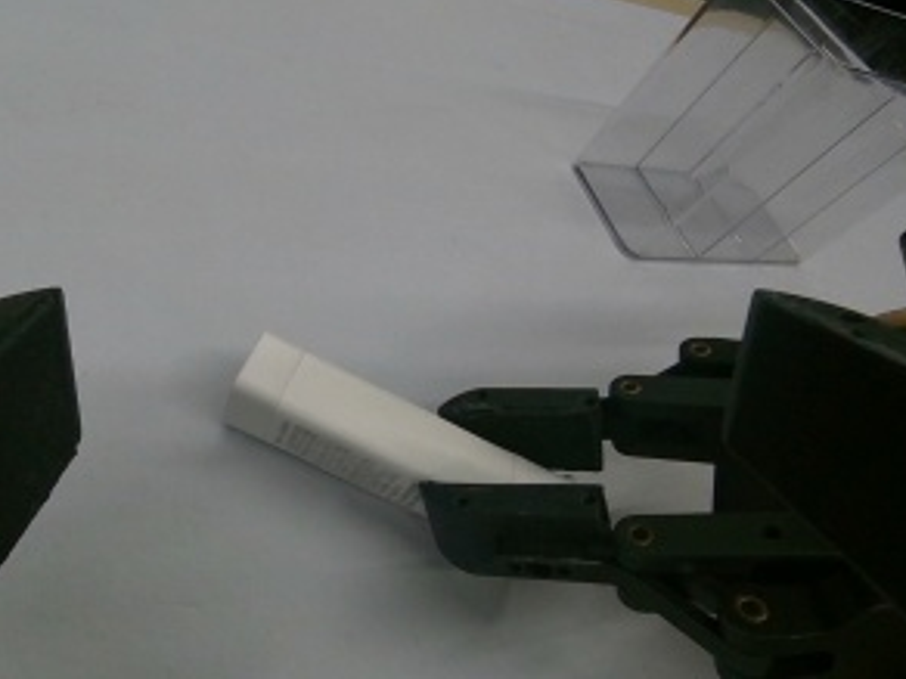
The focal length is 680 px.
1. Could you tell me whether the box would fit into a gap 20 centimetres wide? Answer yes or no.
yes
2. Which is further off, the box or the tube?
the box
